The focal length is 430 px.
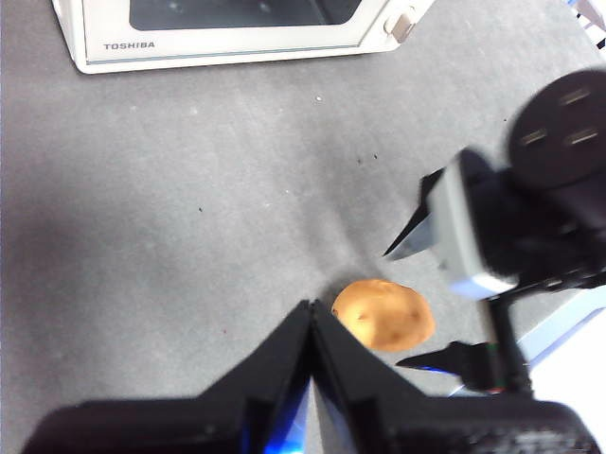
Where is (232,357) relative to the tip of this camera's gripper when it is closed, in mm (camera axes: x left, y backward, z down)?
(65, -234, 78)

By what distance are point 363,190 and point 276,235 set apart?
0.120 meters

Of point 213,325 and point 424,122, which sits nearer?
point 213,325

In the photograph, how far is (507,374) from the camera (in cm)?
28.6

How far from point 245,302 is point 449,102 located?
15.83 inches

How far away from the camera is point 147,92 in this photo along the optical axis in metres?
0.416

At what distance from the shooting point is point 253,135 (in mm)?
445

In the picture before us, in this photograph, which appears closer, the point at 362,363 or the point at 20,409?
the point at 362,363

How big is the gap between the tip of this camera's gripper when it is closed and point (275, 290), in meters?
0.273

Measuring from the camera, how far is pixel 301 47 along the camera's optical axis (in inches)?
18.25

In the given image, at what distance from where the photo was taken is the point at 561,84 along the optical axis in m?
0.220

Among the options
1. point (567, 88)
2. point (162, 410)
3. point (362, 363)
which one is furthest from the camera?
point (567, 88)

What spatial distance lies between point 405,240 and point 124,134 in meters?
0.268

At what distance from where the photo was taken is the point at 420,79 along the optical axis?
0.584 m

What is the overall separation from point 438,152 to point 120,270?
1.293 ft

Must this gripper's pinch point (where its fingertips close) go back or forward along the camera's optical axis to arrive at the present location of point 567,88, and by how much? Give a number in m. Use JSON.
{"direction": "forward", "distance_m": 0.093}

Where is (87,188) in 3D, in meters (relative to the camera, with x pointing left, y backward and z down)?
(0.186, -0.361, -0.033)

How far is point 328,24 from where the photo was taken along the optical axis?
44.5cm

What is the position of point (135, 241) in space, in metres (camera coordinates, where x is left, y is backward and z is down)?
(0.146, -0.360, 0.012)

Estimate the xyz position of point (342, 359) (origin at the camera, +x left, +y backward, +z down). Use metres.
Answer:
(-0.007, -0.091, 0.028)

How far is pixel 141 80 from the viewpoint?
0.418m

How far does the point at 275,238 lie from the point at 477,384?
211 millimetres

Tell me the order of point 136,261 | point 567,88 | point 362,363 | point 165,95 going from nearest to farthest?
point 362,363 < point 567,88 < point 136,261 < point 165,95

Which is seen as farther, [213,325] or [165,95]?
[165,95]

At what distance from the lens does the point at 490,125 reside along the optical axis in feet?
1.987

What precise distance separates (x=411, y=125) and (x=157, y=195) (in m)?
0.325

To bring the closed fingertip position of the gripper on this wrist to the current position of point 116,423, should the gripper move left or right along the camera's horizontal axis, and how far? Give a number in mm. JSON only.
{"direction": "left", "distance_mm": 25}
